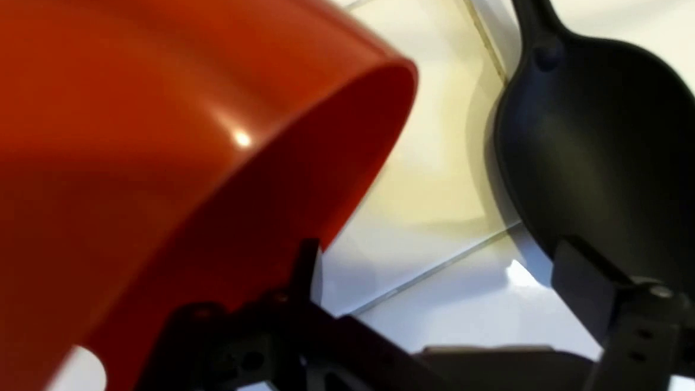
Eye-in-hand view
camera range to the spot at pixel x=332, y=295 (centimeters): 17.8
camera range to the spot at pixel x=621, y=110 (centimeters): 16.1
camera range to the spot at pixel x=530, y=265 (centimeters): 18.2
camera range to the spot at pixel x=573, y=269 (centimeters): 14.3
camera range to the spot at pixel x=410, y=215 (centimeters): 17.9
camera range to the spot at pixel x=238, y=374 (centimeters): 11.4
